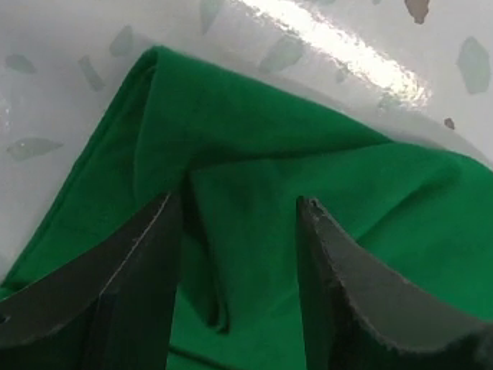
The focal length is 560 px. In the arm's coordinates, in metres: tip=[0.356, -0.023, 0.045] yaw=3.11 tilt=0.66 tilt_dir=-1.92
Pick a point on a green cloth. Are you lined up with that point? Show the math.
Green cloth: pixel (245, 146)
Where the gripper would land, going straight down: (220, 175)
Offset right in the image ≈ 0.008 m
Offset up in the image ≈ 0.008 m
Image right, in the arm's axes = (cos(yaw), sin(yaw)) = (cos(3.11), sin(3.11)) = (-1.000, 0.032)
Image up, in the arm's axes = (-sin(yaw), cos(yaw)) = (-0.032, -1.000)
Move = offset right × image right + offset up × image up = 0.008 × (-1.000, 0.032) + 0.008 × (-0.032, -1.000) = (-0.008, -0.008) m
New position = tip + move = (0.356, -0.023) + (-0.008, -0.008) = (0.348, -0.031) m
Distance to move = √((-0.008)² + (-0.008)²) = 0.011 m
Lined up (within 0.02 m)? 0.011 < 0.02, so yes
